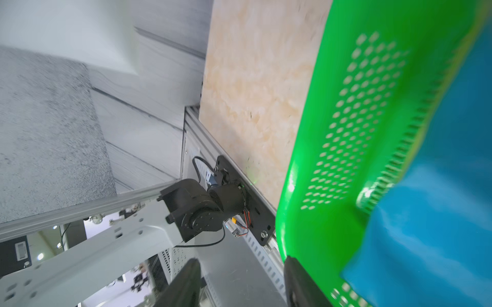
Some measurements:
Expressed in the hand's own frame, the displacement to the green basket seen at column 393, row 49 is 101 mm to the right, 99 mm up and 74 mm forward.
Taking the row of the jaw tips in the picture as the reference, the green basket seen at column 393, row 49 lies above it.
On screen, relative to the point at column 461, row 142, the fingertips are lower.
